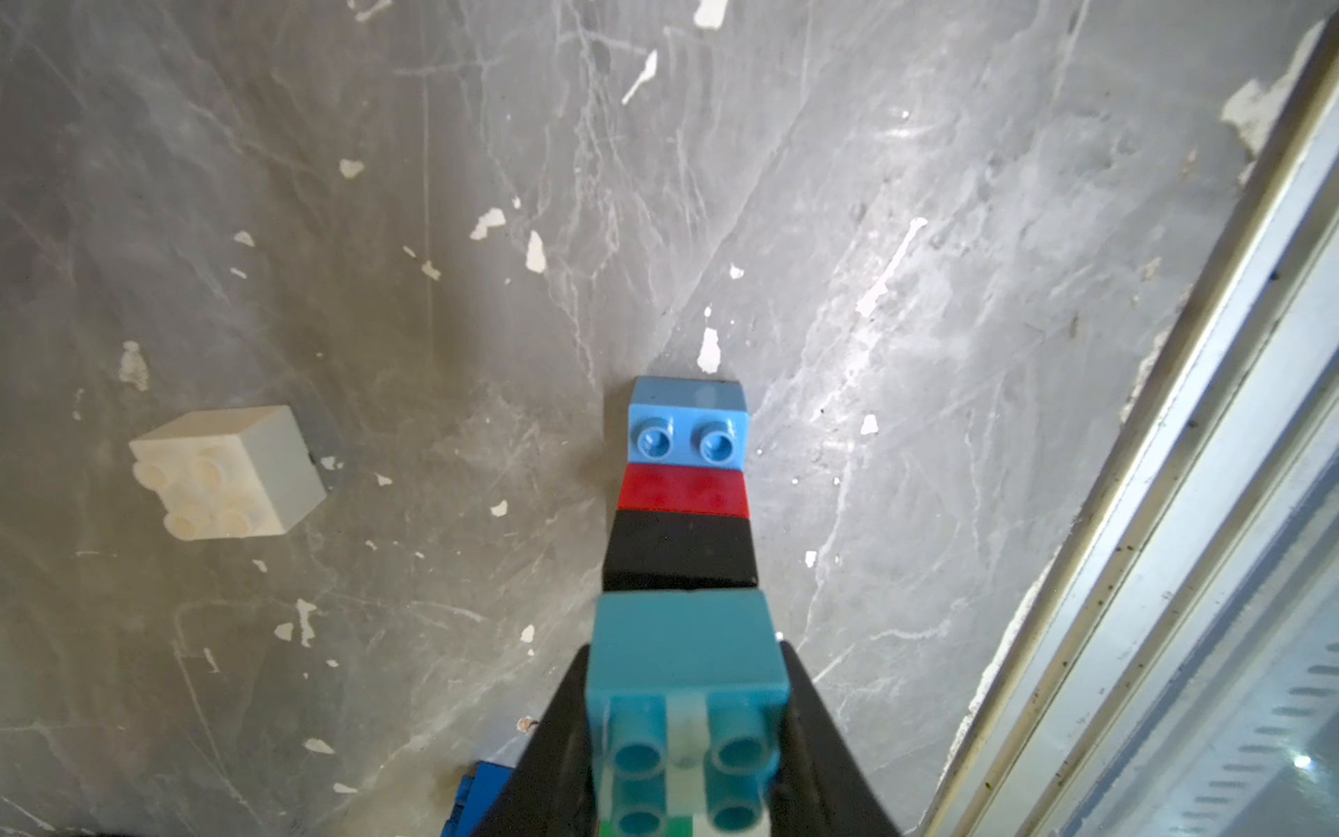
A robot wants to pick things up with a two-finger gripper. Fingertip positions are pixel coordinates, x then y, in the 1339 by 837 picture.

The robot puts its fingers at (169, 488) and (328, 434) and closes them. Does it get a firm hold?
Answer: Yes

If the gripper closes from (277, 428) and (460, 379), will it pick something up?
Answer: No

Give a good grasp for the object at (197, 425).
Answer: [[160, 350], [301, 559]]

